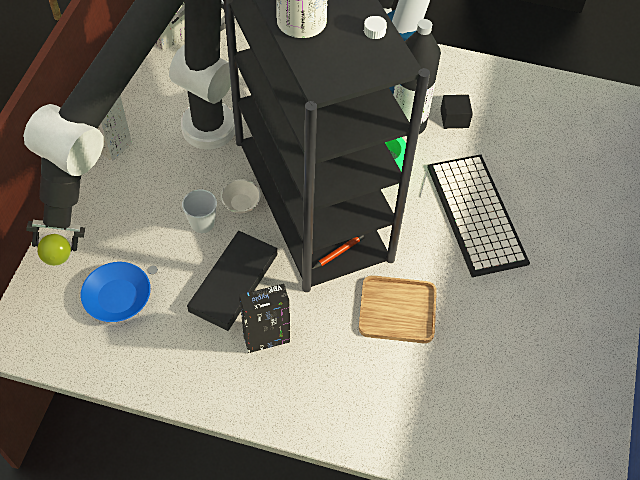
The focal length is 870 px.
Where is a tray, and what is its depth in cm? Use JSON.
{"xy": [398, 309], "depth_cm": 178.4}
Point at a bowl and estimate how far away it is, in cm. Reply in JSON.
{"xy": [240, 196], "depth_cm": 192.6}
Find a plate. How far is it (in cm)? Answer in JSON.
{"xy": [115, 291], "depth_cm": 178.9}
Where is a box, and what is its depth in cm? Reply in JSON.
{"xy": [232, 280], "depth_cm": 178.0}
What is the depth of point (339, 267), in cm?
182.5
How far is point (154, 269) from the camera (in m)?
1.822
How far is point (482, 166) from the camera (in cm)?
197.2
